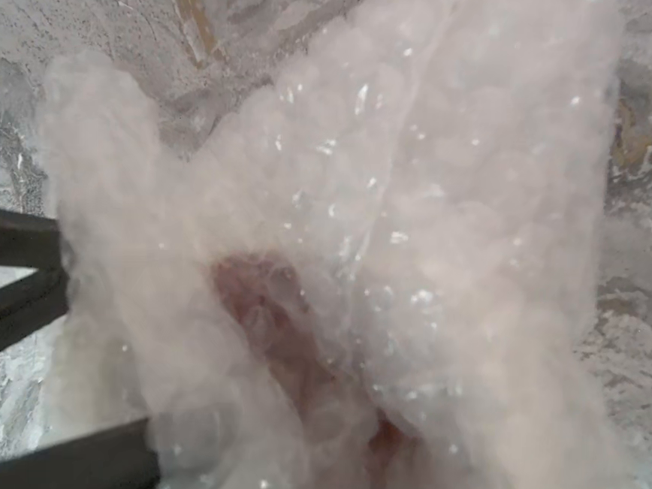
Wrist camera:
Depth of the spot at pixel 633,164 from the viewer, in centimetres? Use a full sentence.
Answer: Seen from the camera, the spot at pixel 633,164 lies at a depth of 15.6 centimetres.
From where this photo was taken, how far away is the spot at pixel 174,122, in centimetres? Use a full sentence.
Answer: The spot at pixel 174,122 has a depth from the camera of 21.4 centimetres.
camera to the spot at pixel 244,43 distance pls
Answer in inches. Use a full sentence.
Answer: From where the picture was taken, the spot at pixel 244,43 is about 8.1 inches away.
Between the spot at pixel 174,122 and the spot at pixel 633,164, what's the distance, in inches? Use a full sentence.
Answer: The spot at pixel 633,164 lies at a distance from the spot at pixel 174,122 of about 6.6 inches.
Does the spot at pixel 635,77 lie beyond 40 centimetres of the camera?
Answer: No
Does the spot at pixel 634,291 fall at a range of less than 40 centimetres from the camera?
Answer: Yes
